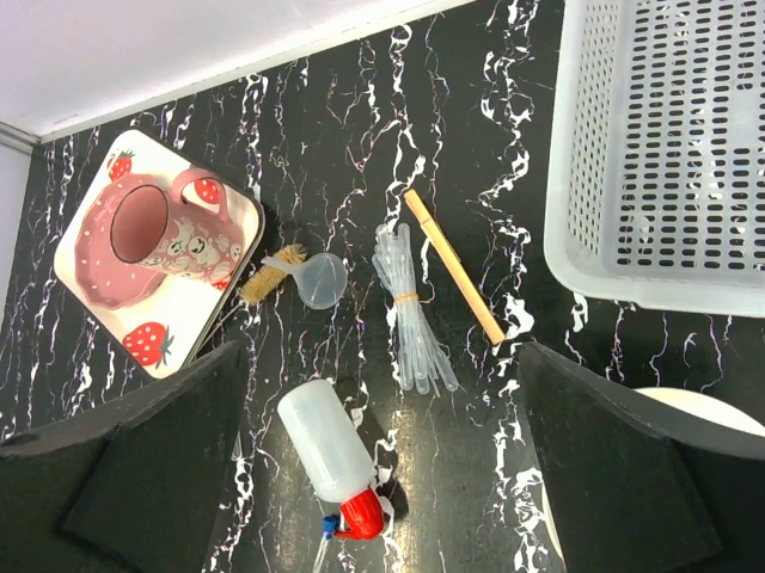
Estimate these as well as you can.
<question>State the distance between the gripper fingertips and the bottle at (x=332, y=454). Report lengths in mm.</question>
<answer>304 mm from the fingertips.</answer>
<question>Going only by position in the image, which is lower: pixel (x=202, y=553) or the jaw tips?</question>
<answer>Pixel (x=202, y=553) is lower in the image.</answer>
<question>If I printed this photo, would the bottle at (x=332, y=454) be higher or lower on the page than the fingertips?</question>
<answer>The bottle at (x=332, y=454) is lower in the photo.</answer>
